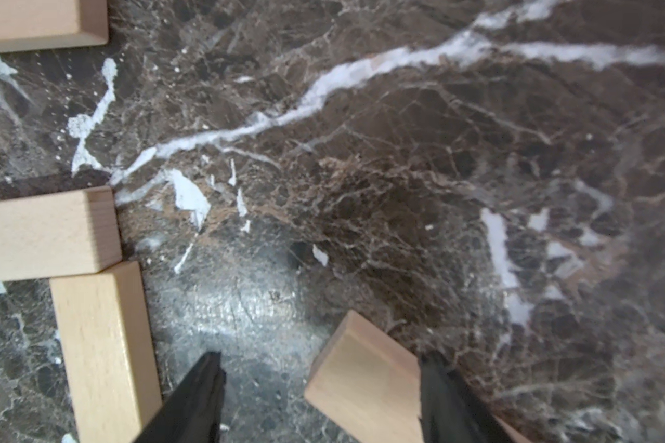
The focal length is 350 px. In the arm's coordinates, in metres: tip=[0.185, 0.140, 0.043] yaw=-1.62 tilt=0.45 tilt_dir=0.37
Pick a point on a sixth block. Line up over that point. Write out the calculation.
Sixth block: pixel (370, 379)
Going straight down, the gripper lands at: (335, 328)
Offset right in the picture ~ 0.012 m
Offset up in the picture ~ -0.013 m
Picture right, in the arm's axes = (cos(yaw), sin(yaw)) = (cos(-1.62), sin(-1.62)) = (-0.049, -0.999)
Picture up, in the arm's axes = (-sin(yaw), cos(yaw)) = (0.999, -0.049)
Move = offset right * picture right + offset up * picture up = 0.012 * (-0.049, -0.999) + (-0.013) * (0.999, -0.049) = (-0.014, -0.011) m
Goal = tip + move = (0.185, 0.140) + (-0.014, -0.011) = (0.171, 0.129) m
Distance to move = sqrt((-0.014)**2 + (-0.011)**2) = 0.018 m
Lined up before the move (within 0.02 m)? 0.018 < 0.02, so yes
